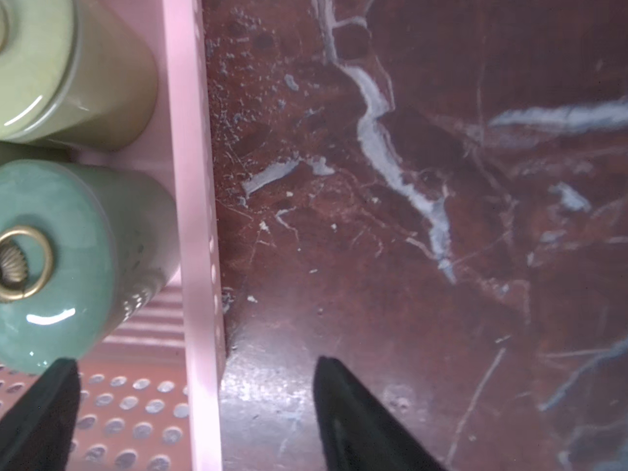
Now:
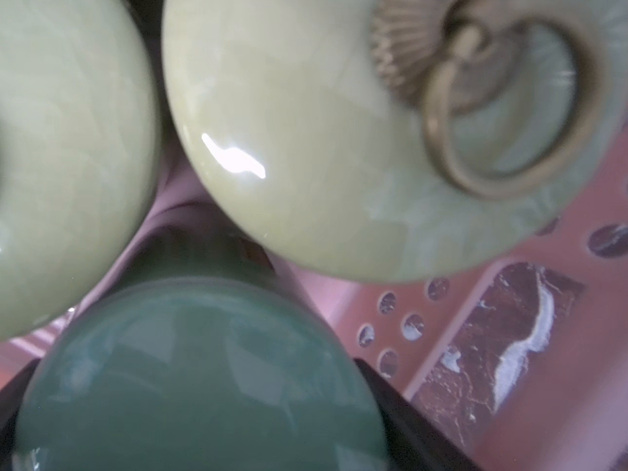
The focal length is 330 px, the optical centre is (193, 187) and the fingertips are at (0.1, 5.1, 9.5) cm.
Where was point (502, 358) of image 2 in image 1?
[360, 138]
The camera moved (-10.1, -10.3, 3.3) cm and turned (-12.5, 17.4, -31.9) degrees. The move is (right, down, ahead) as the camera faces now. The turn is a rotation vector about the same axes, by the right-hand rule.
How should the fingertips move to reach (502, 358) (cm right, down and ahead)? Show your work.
Match in image 1: (360, 138)
Lens distortion: small
Without the rotation = (360, 138) rotated by (12.5, -17.4, 31.9) degrees = (274, 138)
Parallax in x = 274 − 502 = -228 px
Pixels from centre = 274 − 193 = 81 px
Depth = (focal length × move right − pixels from centre × move ahead) / parallax = (330 × (-10.1) − 81 × 3.3) / (-228) = (-3333 − 267.3) / (-228) = -3600.3 / (-228) = 15.8 cm
Right of the camera ≈ 14.8 cm
Down from the camera ≈ 7.7 cm
Offset = (right, down, depth) − fingertips = (14.8, 7.7, 15.8) − (0.1, 5.1, 9.5) = (14.7, 2.6, 6.3) cm
Between the fingers? no
